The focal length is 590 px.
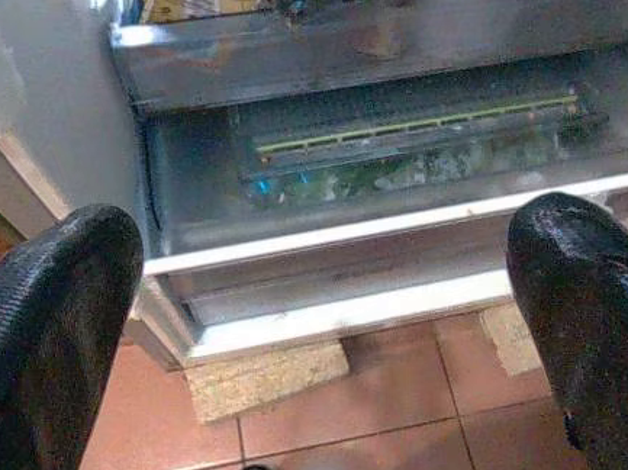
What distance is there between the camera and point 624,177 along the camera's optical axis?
18.86 inches

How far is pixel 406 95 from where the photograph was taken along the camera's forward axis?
1.592ft

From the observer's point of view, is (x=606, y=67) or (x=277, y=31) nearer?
(x=277, y=31)

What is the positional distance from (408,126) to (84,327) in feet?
1.41

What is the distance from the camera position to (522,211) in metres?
0.10

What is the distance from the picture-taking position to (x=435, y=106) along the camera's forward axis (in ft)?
1.60

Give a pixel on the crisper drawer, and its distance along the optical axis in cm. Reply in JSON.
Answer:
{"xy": [431, 168], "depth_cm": 48.2}

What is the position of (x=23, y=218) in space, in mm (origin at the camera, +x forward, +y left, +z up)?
(292, 147, 8)

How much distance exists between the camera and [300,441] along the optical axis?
742 mm

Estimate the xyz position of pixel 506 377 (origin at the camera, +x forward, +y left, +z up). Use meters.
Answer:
(0.783, -0.248, -0.184)

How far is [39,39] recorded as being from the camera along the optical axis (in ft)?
0.87

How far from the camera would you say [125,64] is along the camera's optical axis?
38.0 cm

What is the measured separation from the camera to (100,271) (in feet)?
0.28

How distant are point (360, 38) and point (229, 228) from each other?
0.555 ft

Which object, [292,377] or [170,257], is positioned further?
[292,377]

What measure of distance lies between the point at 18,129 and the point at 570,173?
410 millimetres

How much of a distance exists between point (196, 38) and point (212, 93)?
0.07m

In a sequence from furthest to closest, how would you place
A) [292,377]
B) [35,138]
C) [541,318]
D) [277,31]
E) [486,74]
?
[292,377] > [486,74] > [277,31] > [35,138] > [541,318]
